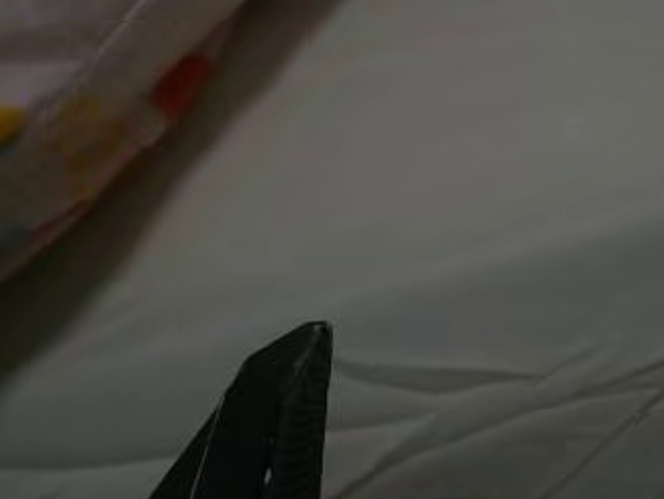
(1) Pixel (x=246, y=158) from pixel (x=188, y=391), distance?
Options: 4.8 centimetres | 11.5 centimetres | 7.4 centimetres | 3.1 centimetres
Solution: 7.4 centimetres
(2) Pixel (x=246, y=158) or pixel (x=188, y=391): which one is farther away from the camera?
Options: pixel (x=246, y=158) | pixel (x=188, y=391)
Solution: pixel (x=246, y=158)
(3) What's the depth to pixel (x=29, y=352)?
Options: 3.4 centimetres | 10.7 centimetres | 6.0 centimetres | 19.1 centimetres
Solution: 19.1 centimetres
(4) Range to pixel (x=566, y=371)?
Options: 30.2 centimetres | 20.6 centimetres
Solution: 20.6 centimetres
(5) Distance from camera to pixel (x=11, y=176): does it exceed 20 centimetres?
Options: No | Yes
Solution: No
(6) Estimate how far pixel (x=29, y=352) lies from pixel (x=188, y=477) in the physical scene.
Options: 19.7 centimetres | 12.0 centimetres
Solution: 12.0 centimetres
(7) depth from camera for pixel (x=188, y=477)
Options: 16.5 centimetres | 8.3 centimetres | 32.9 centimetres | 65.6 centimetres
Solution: 8.3 centimetres
